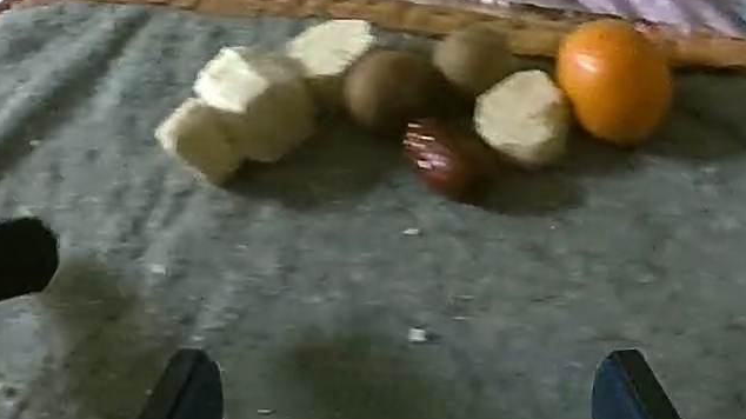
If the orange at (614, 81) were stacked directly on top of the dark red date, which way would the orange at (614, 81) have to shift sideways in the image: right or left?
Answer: Left
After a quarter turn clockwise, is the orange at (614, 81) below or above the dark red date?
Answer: Below
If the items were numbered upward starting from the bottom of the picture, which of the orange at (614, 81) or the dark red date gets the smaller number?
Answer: The dark red date
